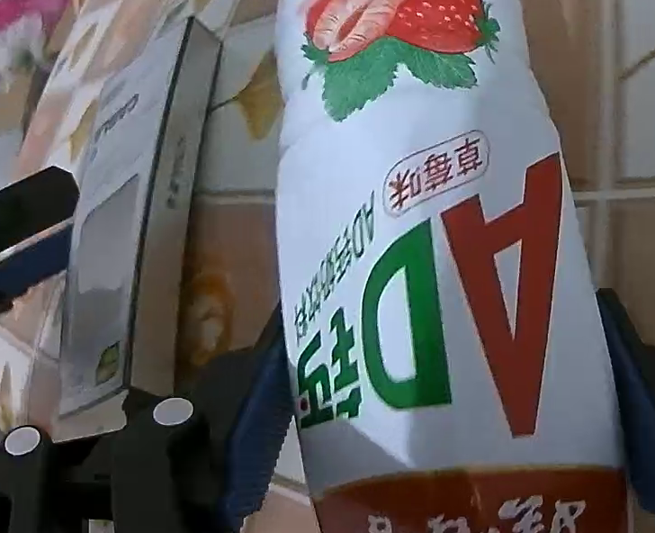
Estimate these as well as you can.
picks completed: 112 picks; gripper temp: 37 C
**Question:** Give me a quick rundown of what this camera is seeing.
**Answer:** A white bottle with strawberry artwork and large red and green letters fills much of the view, appearing upside down between dark gripper fingers. A pale rectangular box lies to its left. Behind them is a patterned tile surface in beige, brown and white.

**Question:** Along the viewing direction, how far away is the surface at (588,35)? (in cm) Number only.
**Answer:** 13.7

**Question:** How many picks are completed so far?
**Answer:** 112 picks

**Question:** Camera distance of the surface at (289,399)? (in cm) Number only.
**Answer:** 10.2

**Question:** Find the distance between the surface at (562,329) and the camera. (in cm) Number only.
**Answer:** 7.7

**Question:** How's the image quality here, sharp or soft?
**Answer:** It's a bit soft and grainy, but the large lettering is still readable.

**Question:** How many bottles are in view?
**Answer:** Just one

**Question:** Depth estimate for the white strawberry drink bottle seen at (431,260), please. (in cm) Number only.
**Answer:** 7.8

